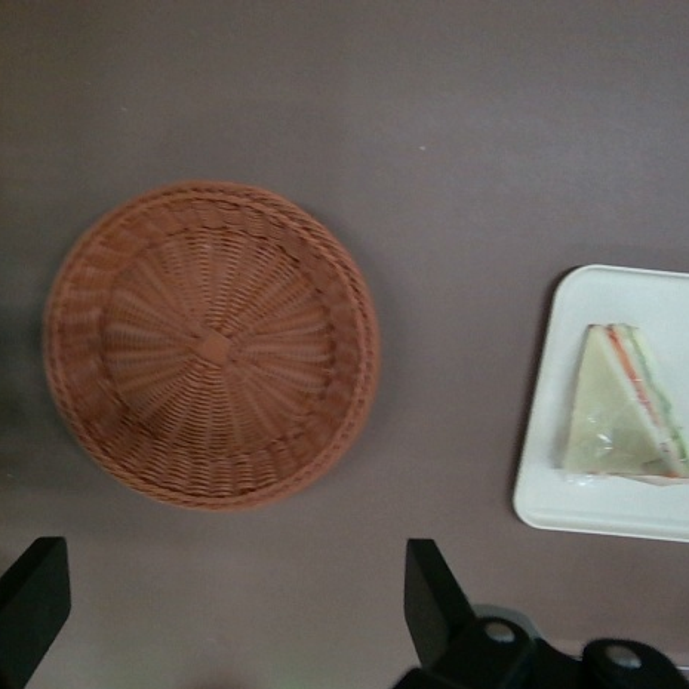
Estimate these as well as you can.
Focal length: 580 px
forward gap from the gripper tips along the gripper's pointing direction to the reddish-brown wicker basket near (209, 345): 0.385 meters
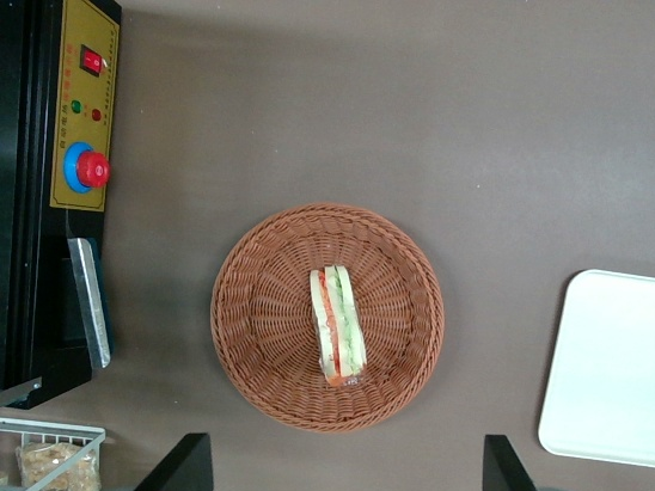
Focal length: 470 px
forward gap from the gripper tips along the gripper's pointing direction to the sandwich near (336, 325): 0.372 meters
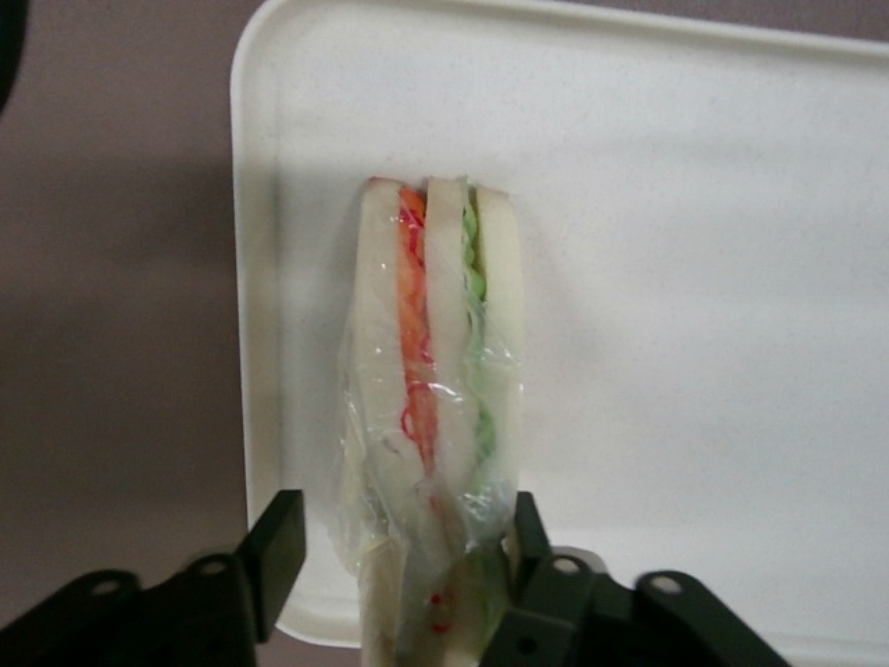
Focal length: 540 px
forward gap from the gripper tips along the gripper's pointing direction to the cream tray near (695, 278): 0.041 meters
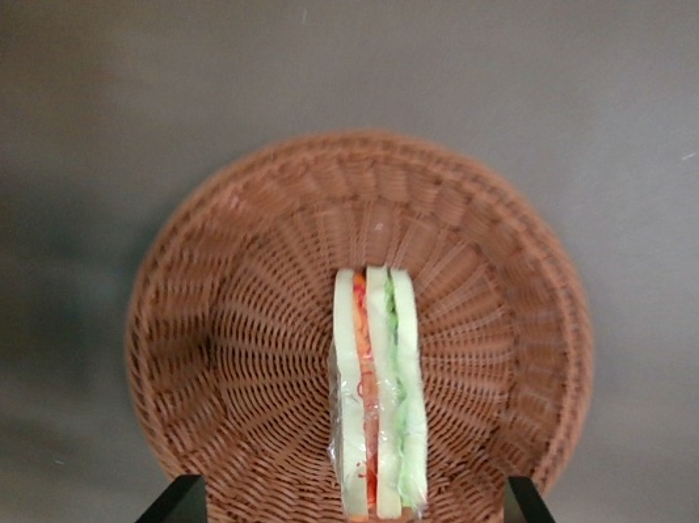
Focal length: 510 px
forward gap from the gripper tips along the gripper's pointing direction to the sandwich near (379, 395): 0.117 meters
